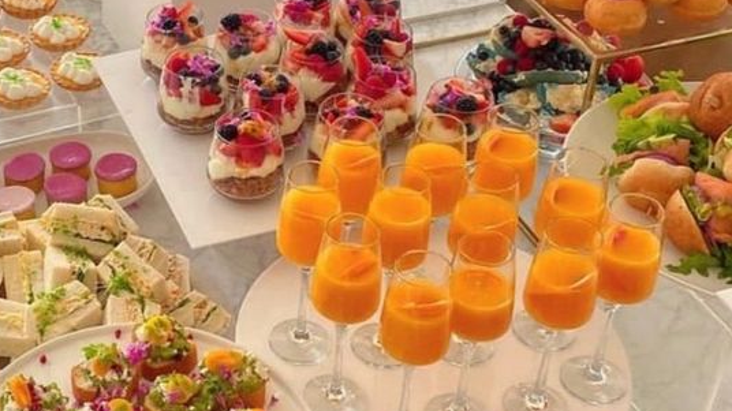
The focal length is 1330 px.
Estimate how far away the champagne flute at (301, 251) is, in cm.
150.3
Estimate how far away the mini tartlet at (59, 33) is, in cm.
218.4
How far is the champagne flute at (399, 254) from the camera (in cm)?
147.7
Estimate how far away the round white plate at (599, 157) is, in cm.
174.8
